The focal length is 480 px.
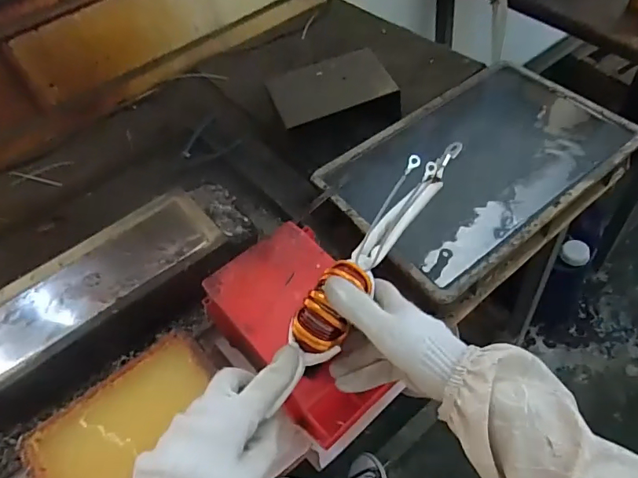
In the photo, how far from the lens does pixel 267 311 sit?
549 millimetres

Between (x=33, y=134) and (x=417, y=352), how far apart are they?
96.4 cm

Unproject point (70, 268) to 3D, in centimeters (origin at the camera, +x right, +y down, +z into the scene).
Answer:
(-32.6, 3.9, 68.6)

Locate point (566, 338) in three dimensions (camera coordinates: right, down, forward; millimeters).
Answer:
(782, 316, 1442)

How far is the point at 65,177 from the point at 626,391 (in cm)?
151.7

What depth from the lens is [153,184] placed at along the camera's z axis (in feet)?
2.83

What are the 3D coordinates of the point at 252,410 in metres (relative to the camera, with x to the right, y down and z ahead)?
(-0.049, 0.130, 0.373)

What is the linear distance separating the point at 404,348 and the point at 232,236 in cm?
35.4

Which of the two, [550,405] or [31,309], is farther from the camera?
[31,309]

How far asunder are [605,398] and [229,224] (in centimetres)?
125.9

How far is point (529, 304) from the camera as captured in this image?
115.4 cm

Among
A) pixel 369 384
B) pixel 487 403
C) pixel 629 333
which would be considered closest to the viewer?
pixel 487 403

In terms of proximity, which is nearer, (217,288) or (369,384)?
(369,384)

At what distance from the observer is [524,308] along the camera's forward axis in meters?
1.19

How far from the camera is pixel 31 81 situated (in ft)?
3.23

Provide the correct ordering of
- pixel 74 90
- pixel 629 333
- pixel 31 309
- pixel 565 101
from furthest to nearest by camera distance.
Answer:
pixel 629 333, pixel 74 90, pixel 565 101, pixel 31 309

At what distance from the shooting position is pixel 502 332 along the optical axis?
1.33 metres

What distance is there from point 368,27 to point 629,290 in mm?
1146

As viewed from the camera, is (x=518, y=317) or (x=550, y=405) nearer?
(x=550, y=405)

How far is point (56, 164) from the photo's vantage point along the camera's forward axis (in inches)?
38.88

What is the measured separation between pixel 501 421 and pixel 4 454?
1.955ft

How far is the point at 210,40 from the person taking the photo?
1.12 meters

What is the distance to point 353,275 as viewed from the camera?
1.464 ft
